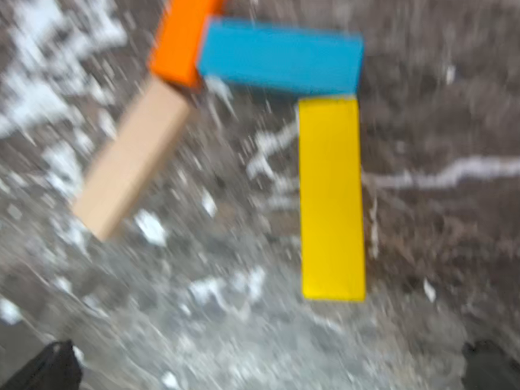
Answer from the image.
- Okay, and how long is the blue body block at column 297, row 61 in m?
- 0.088 m
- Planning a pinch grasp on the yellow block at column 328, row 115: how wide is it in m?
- 0.029 m
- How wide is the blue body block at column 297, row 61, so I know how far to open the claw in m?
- 0.031 m
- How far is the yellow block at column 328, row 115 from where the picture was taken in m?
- 0.201 m
